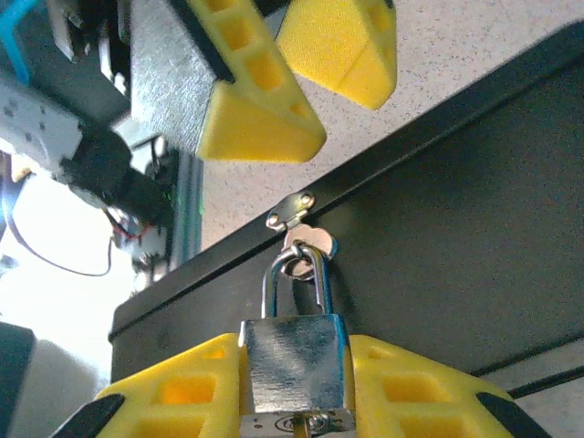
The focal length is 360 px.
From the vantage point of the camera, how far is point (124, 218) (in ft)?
1.75

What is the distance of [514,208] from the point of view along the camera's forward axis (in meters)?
0.10

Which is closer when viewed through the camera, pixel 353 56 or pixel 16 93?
pixel 353 56

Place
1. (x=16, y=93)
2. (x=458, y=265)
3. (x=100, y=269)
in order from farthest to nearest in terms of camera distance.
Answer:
(x=100, y=269) → (x=16, y=93) → (x=458, y=265)

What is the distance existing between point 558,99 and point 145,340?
0.576ft

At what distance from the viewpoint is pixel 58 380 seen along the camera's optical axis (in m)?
0.49

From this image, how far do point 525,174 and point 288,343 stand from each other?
0.263 feet

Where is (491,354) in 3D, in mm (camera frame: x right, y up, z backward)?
(51, -34, -91)

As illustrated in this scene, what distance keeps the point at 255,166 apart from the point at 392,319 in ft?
1.22

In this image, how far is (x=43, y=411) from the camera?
1.562 feet

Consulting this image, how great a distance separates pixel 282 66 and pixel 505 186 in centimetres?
7.4

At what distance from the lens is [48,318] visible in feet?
1.89

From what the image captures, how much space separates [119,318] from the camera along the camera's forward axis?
0.17 metres

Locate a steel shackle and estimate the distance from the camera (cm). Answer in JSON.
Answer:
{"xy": [297, 274], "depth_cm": 12.4}

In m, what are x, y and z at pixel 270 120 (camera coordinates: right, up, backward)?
(-0.007, 0.030, -0.104)

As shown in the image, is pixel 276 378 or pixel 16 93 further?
pixel 16 93

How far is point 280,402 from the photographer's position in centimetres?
7.9

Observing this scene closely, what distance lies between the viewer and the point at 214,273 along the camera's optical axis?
0.484ft

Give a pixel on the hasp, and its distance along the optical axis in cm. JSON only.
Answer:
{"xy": [290, 212], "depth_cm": 13.9}
